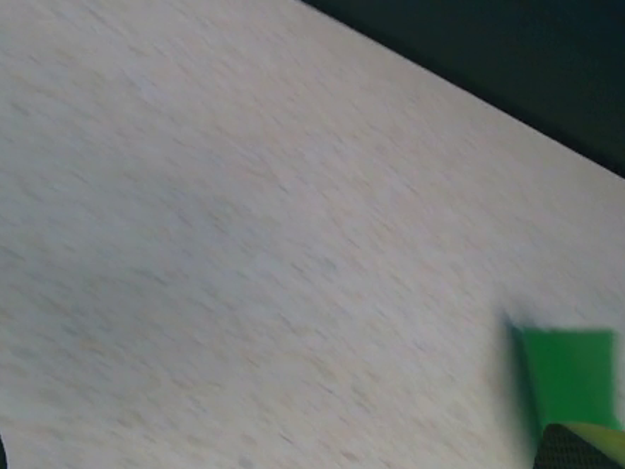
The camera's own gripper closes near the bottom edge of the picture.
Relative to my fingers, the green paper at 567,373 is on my right.
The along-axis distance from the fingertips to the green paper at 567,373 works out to 23.3 cm.
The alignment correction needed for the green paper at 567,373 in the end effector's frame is 20.7 cm to the right and 17.6 cm down.
